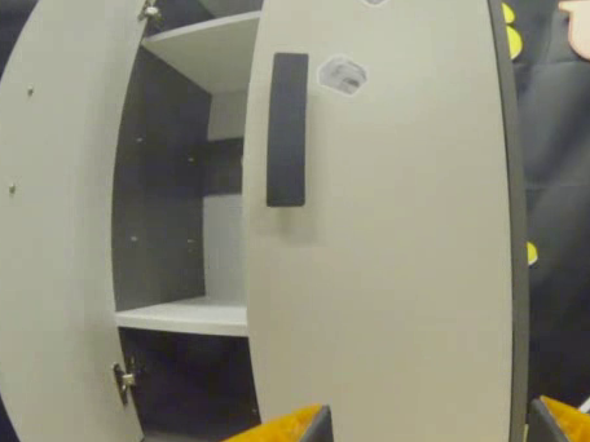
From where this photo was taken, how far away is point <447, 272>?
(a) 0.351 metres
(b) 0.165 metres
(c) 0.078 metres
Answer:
a
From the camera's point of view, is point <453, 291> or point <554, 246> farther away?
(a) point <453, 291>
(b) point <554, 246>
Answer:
b
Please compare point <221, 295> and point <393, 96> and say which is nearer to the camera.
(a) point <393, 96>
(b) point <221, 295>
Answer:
a
